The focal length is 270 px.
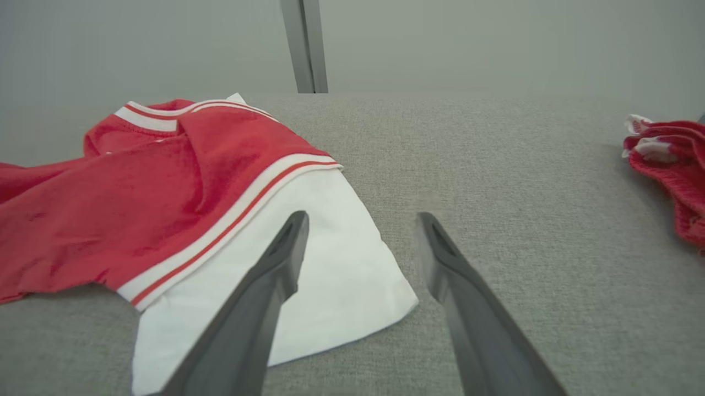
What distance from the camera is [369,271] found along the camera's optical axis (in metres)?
0.154

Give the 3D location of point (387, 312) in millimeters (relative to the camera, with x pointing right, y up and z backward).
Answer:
(18, -59, -138)

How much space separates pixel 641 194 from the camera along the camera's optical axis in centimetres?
19.2

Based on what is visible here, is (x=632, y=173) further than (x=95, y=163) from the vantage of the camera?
Yes

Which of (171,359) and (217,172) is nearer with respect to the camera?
(171,359)

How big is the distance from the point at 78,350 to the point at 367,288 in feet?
0.516

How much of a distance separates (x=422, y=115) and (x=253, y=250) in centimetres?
22.3

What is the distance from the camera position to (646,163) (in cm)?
19.6

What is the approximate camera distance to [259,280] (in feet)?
0.254

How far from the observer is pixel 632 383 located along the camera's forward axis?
11.2 centimetres

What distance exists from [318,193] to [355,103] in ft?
0.598

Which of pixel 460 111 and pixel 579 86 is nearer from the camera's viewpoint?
pixel 460 111

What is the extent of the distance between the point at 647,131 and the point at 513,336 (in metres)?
0.249

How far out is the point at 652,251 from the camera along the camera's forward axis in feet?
0.515

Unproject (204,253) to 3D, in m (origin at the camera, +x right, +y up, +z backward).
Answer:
(-0.087, -0.034, -0.160)

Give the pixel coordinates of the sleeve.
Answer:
(309, 264)

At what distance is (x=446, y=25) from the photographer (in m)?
0.543

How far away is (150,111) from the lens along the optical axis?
22.5cm
